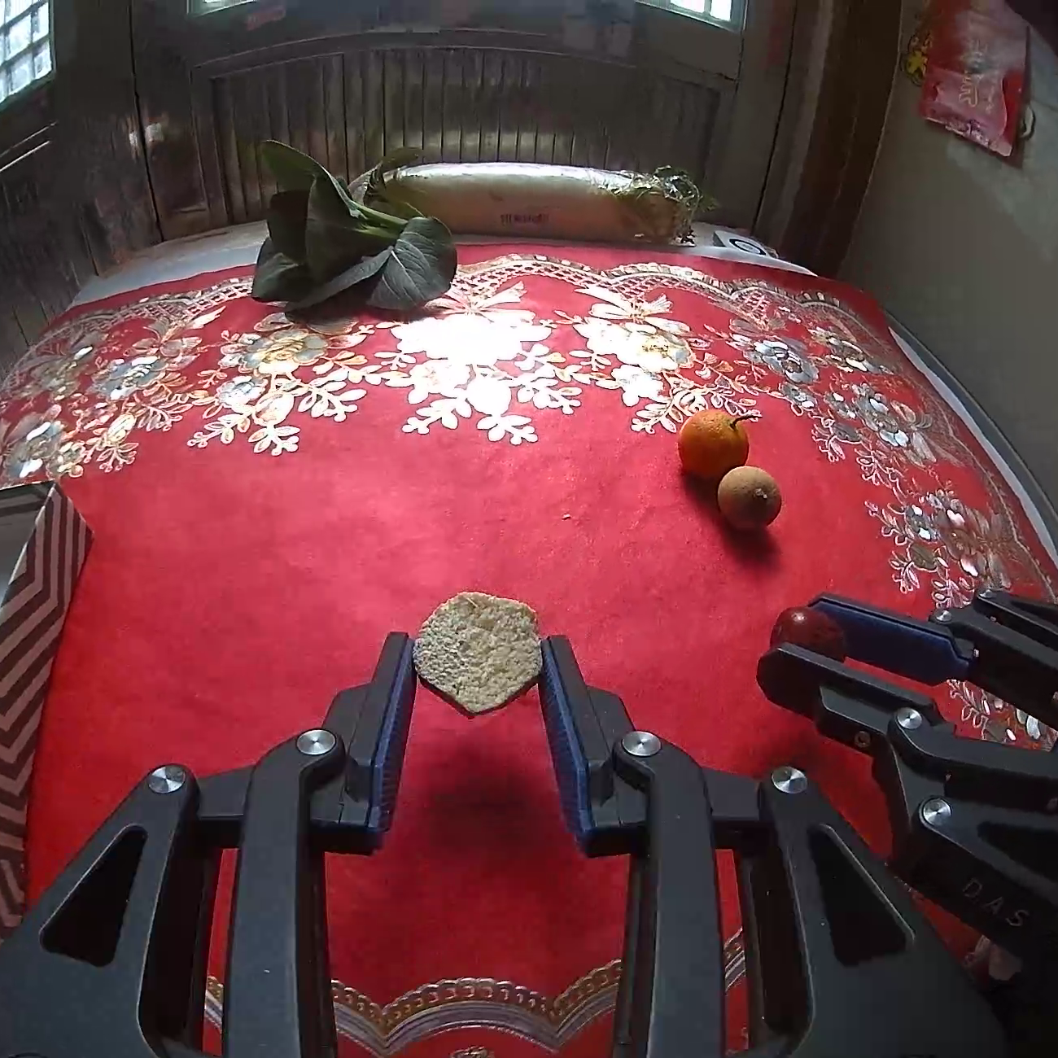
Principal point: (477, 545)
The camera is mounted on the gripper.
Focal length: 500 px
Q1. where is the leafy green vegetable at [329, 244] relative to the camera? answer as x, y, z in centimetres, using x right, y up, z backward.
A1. -9.2, 18.0, -26.9

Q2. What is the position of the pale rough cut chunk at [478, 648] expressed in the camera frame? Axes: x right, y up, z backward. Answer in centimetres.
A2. 0.1, -2.7, -11.4

